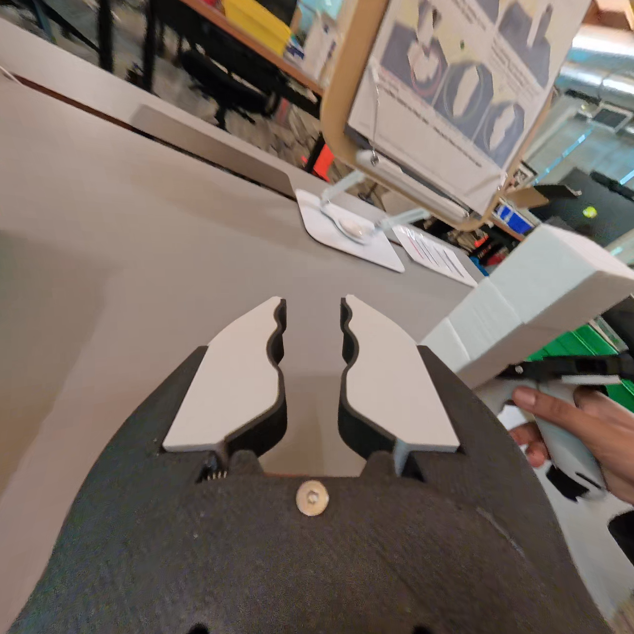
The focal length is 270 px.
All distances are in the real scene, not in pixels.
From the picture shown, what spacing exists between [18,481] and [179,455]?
131 millimetres

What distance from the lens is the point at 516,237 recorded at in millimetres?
2479

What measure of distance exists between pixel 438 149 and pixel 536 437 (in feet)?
1.191

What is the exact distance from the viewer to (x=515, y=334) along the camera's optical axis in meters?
0.169

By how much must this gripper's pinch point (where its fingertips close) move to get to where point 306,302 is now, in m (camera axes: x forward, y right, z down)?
(0.171, -0.011, -0.007)

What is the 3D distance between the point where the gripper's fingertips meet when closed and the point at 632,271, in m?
0.185

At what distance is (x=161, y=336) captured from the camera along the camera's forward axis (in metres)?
0.202

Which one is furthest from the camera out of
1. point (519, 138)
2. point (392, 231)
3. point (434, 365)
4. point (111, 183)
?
point (392, 231)

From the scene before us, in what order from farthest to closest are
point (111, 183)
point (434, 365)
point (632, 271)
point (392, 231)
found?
point (392, 231)
point (111, 183)
point (632, 271)
point (434, 365)

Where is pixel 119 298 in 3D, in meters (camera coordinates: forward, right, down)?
(0.204, -0.151, -0.014)

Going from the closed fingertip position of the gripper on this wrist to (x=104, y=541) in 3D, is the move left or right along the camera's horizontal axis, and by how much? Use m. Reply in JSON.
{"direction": "left", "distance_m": 0.037}

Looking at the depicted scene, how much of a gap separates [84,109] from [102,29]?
1.609 meters

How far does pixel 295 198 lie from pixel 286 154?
2.927 metres

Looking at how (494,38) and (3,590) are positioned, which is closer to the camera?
(3,590)

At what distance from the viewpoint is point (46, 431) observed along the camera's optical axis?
13.8cm

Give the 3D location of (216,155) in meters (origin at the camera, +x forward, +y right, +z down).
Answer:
(0.444, -0.167, -0.270)

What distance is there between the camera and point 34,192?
0.734 feet

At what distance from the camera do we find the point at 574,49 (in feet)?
14.094

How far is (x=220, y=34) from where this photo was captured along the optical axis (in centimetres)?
125.3

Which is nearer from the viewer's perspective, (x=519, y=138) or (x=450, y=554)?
(x=450, y=554)

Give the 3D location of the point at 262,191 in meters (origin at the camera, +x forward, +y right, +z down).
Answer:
(0.441, -0.091, -0.208)

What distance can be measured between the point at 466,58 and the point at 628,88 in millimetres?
6730

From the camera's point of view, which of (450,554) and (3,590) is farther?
(3,590)

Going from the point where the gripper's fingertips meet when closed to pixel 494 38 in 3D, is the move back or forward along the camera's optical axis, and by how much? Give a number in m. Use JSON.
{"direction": "forward", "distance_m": 0.187}

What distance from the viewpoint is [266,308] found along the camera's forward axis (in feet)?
0.374

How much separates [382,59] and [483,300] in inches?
11.82

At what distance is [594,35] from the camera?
4.032m
